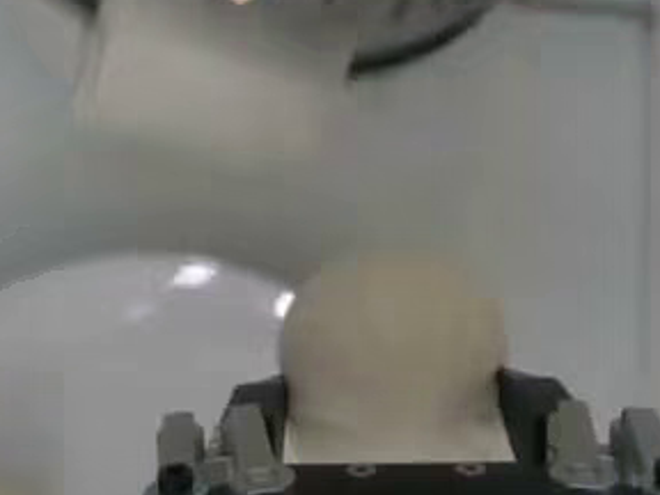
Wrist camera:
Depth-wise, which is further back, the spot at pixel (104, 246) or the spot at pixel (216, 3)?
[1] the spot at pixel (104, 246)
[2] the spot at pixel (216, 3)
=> 1
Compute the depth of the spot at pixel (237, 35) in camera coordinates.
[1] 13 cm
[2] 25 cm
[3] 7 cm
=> 2
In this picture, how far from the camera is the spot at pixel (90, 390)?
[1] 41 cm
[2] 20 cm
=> 1
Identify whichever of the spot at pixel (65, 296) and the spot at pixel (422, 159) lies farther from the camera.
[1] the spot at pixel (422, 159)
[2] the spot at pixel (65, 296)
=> 1
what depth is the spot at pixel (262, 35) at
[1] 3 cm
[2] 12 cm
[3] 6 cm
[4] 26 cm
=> 4
